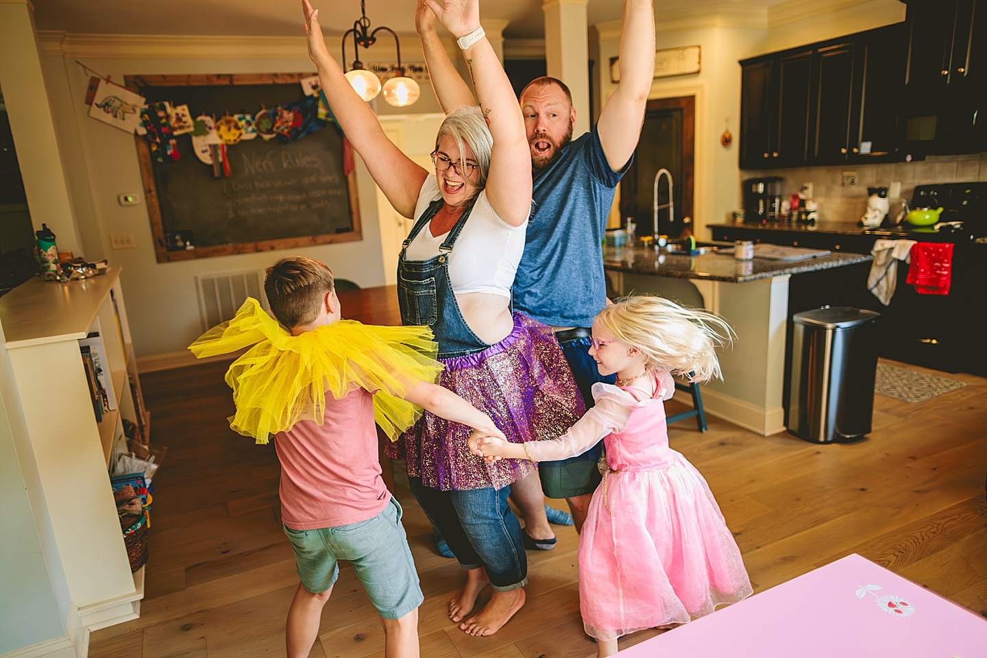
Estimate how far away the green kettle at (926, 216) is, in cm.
423.0
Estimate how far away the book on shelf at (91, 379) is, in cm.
232.8
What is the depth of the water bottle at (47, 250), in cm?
301.6
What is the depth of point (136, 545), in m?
2.184
